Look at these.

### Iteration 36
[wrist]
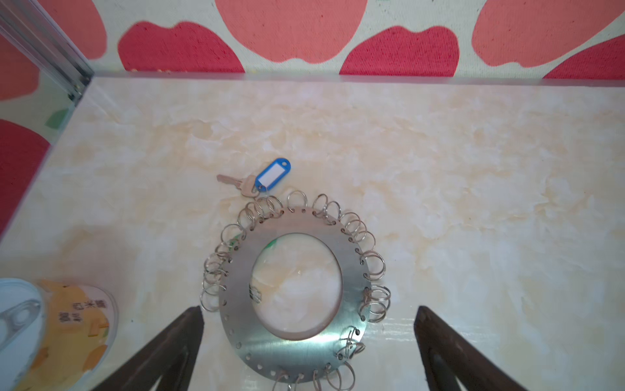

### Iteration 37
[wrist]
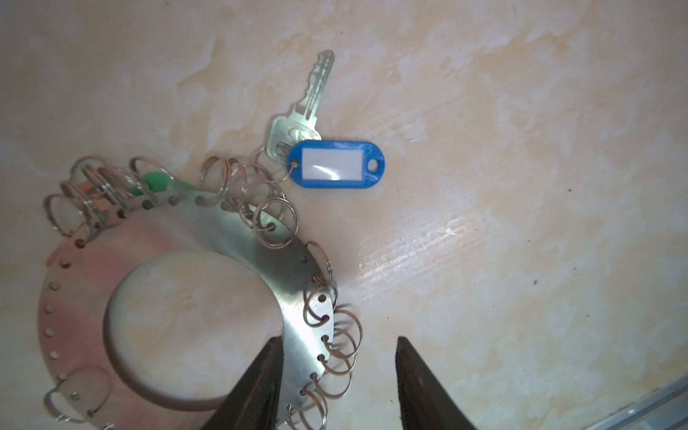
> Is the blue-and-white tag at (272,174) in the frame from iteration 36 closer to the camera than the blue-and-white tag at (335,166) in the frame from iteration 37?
no
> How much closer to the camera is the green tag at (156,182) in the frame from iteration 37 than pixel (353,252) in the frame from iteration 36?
0.107 m
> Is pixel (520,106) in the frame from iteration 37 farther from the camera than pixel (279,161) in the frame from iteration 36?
no
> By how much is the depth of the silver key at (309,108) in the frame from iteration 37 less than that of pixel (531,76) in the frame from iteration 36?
0.240 m
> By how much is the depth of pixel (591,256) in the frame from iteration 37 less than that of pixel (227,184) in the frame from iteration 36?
0.101 m
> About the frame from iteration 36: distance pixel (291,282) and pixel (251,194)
~0.098 m
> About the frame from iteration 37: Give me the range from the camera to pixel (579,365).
~0.163 m
